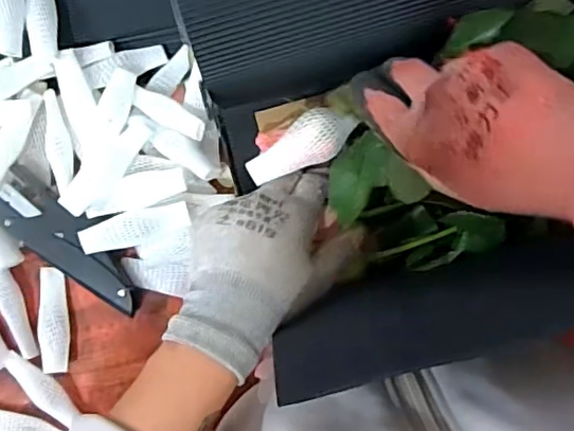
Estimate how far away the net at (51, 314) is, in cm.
50.1
